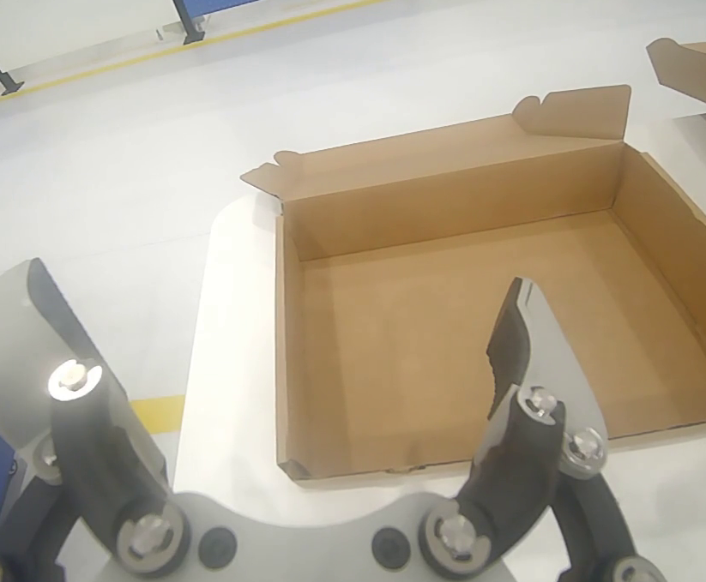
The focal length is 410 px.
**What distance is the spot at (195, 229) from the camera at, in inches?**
62.4

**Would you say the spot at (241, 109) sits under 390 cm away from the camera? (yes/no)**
Yes.

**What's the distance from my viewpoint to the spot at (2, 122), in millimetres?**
2505

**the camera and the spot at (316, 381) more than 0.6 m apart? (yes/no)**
No.

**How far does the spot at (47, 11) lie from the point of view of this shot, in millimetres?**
2508

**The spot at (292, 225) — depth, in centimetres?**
38.8

